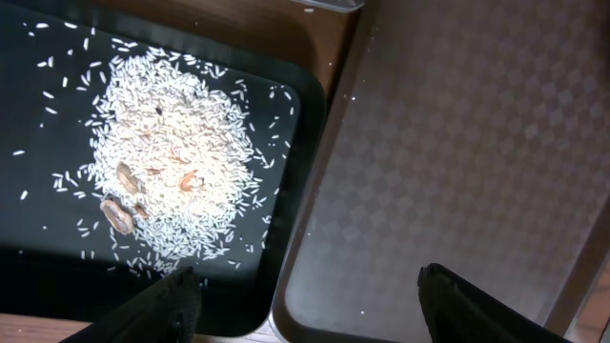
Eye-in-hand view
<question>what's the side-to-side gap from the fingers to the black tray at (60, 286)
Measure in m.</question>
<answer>0.168 m left, more or less.</answer>
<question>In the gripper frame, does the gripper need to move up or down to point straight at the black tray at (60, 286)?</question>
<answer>Shift down.</answer>
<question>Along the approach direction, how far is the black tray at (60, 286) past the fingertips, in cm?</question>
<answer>8.2 cm more.</answer>
